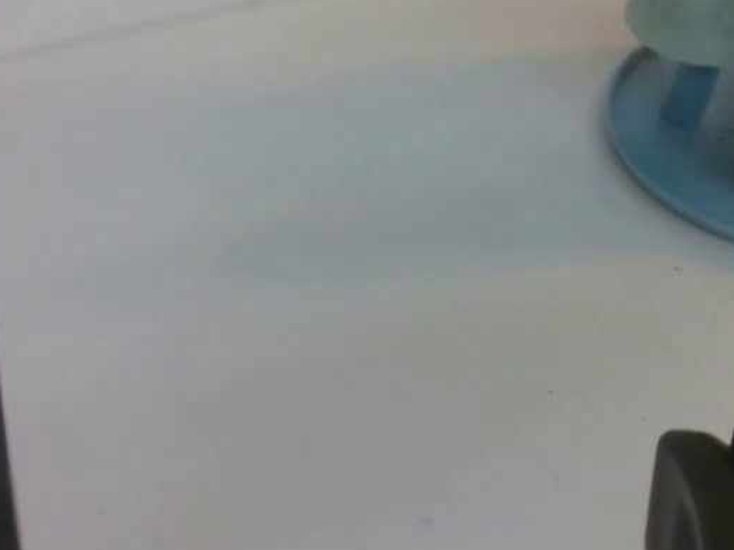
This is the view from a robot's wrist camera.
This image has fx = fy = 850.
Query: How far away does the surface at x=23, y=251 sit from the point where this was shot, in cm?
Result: 44.4 centimetres
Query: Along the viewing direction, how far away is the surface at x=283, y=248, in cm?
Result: 44.4 centimetres
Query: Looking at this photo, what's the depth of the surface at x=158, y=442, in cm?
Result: 37.6 centimetres
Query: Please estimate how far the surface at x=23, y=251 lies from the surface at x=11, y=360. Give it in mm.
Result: 67 millimetres
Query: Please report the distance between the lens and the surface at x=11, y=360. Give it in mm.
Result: 404 millimetres
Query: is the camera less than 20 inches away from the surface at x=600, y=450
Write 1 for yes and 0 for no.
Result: 1
